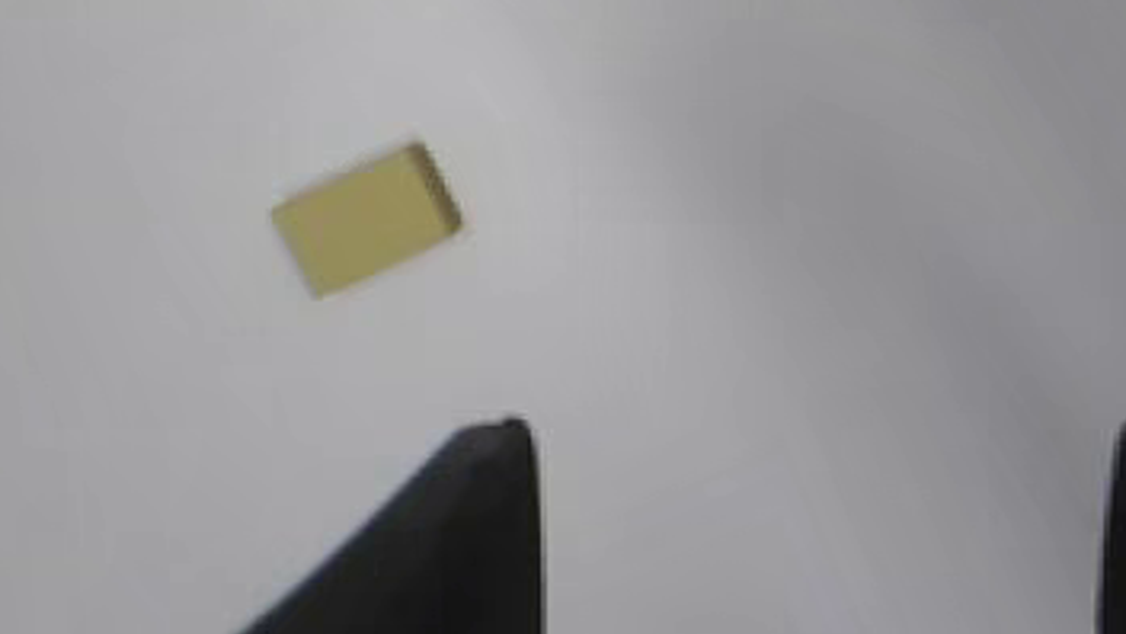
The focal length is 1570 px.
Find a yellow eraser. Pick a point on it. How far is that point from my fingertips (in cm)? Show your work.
Where the fingertips would meet: at (813, 532), depth ≈ 12.0 cm
Yellow eraser: at (359, 222), depth ≈ 32.9 cm
Ahead = object depth - fingertip depth = 32.9 - 12.0 = 20.9 cm
Right of the fingertips ≈ -9.1 cm
Down from the fingertips ≈ -1.0 cm
Total distance = √(ahead² + right² + down²) = √(20.9² + (-9.1)² + (-1.0)²) = 22.8 cm
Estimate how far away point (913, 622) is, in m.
0.348
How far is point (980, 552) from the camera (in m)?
0.347
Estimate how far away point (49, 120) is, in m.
0.336
